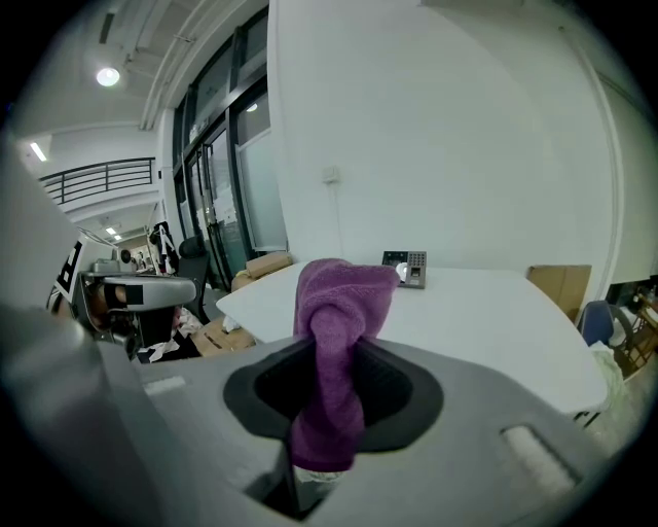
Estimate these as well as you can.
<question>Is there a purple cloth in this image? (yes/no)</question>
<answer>Yes</answer>
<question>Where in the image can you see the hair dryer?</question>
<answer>Hair dryer not visible</answer>
